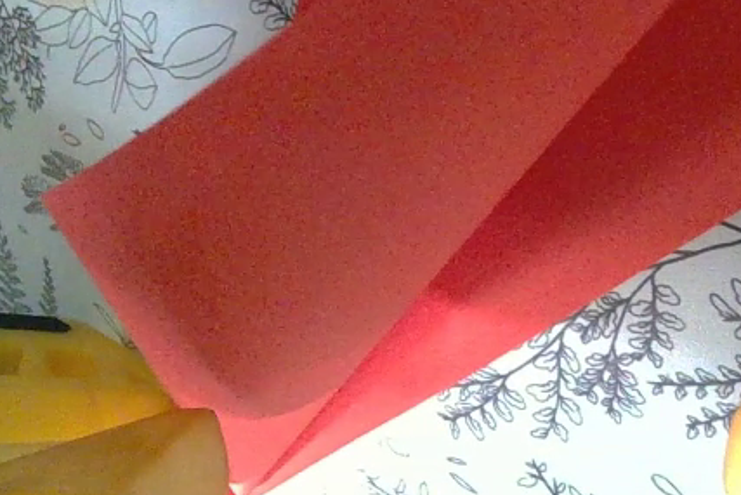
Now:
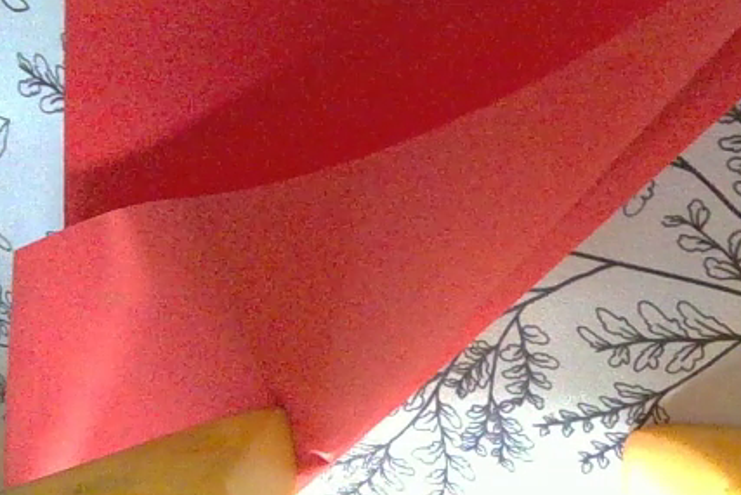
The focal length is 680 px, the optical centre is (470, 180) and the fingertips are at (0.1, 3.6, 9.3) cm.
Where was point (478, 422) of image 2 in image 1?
[595, 370]
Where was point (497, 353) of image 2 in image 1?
[626, 306]
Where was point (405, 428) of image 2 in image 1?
[525, 363]
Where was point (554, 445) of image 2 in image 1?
[665, 405]
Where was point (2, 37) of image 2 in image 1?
out of view
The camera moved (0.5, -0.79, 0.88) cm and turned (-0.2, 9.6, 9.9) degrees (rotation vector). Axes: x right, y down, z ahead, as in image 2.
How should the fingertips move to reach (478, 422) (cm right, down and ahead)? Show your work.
Same point in image 1: (595, 370)
Lens distortion: small
Without the rotation = (595, 370) rotated by (0.2, -9.6, -9.9) degrees = (510, 350)
Parallax in y = 350 - 422 = -72 px
Pixels from centre = 350 - 180 = 170 px
Depth = (focal length · move down - pixels from centre · move ahead) / parallax = (680 · (-0.79) - 170 · 0.88) / (-72) = (-537.2 - 149.6) / (-72) = -686.8 / (-72) = 9.5 cm
Right of the camera = (x - centre x) · depth / focal length = (478 - 470) · 9.5 / 680 = 0.1 cm
Down from the camera = (y - centre y) · depth / focal length = (422 - 180) · 9.5 / 680 = 3.4 cm
Offset = (right, down, depth) - fingertips = (0.1, 3.4, 9.5) - (0.1, 3.6, 9.3) = (0.0, -0.2, 0.2) cm
Between the fingers? yes
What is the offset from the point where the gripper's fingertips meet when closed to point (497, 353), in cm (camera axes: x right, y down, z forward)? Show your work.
Same point in image 1: (626, 306)
Lens distortion: small
Without the rotation = (626, 306) rotated by (0.2, -9.6, -9.9) degrees = (528, 282)
Parallax in y = 282 - 353 = -71 px
Pixels from centre = 282 - 180 = 102 px
Depth = (focal length · move down - pixels from centre · move ahead) / parallax = (680 · (-0.79) - 102 · 0.88) / (-71) = (-537.2 - 89.76) / (-71) = -626.96 / (-71) = 8.8 cm
Right of the camera = (x - centre x) · depth / focal length = (497 - 470) · 8.8 / 680 = 0.3 cm
Down from the camera = (y - centre y) · depth / focal length = (353 - 180) · 8.8 / 680 = 2.2 cm
Offset = (right, down, depth) - fingertips = (0.3, 2.2, 8.8) - (0.1, 3.6, 9.3) = (0.2, -1.4, -0.5) cm
Between the fingers? maybe
